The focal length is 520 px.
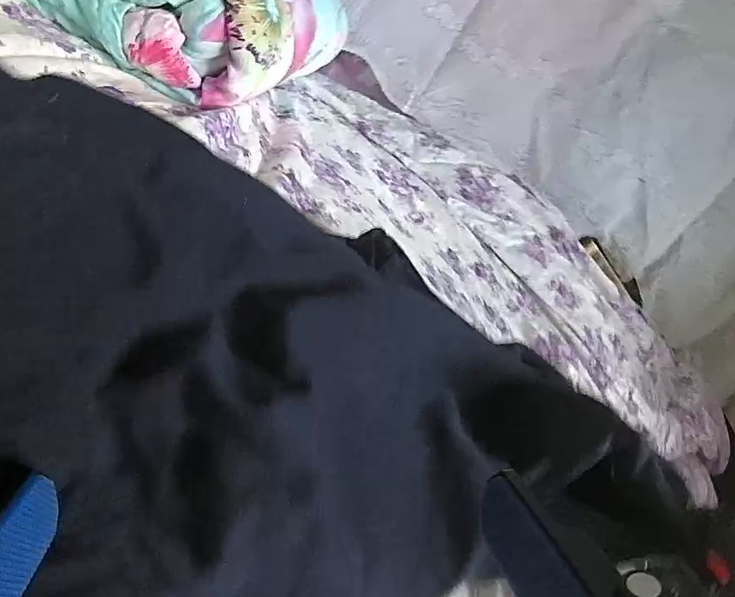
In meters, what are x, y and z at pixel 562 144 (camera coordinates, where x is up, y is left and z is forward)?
(0.224, -0.291, 0.700)

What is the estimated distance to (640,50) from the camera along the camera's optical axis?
0.630 metres

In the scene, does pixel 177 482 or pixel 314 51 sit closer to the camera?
pixel 177 482

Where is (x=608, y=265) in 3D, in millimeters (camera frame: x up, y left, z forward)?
(57, -391, 771)

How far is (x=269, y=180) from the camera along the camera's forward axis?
334 millimetres

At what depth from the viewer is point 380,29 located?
0.668 meters

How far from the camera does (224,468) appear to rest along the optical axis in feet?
0.429

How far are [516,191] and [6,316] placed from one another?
67.8cm

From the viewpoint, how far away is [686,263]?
0.758 meters

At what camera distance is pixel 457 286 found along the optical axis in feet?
1.725

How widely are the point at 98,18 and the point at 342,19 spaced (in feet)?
1.313

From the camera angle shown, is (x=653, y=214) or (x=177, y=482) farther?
(x=653, y=214)

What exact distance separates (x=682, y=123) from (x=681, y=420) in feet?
1.573

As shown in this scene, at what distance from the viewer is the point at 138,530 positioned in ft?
0.352

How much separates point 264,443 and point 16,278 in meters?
0.083

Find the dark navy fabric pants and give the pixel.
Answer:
(121,321)

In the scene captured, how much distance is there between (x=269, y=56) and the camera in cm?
33.3

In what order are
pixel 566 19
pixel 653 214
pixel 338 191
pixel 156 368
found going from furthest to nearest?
pixel 653 214 → pixel 566 19 → pixel 338 191 → pixel 156 368
